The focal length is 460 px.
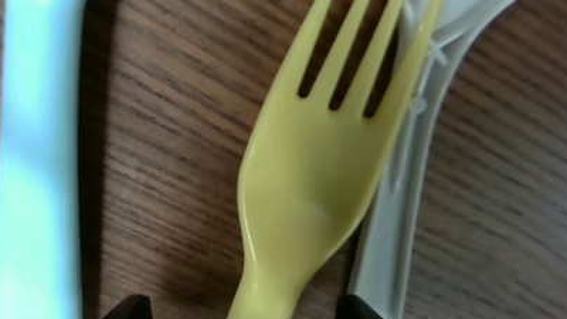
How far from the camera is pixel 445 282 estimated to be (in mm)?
106

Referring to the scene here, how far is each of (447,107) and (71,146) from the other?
0.071m

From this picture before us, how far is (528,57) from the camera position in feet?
0.289

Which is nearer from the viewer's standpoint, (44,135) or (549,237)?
(44,135)

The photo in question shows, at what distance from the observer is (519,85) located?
9.0 centimetres

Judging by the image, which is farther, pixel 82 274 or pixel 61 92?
pixel 82 274

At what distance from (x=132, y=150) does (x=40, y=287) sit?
0.114 ft

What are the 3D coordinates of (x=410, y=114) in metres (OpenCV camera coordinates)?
(0.024, -0.009, 0.090)

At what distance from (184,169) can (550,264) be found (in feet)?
0.271

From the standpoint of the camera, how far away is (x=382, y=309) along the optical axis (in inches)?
4.22

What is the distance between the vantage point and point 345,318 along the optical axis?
8.7 cm

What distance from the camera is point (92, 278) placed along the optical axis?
0.101 metres

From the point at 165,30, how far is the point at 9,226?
49 mm

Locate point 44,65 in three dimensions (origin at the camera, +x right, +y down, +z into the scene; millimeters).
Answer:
(-40, -16, 74)

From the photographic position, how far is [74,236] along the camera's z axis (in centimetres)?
9.0

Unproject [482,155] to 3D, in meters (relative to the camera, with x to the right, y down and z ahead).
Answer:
(0.040, -0.001, 0.095)

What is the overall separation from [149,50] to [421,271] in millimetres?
74

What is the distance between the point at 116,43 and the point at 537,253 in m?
0.098

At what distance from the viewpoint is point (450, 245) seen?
102 millimetres

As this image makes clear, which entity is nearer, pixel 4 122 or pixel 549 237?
pixel 4 122

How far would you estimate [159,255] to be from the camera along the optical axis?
0.100 meters
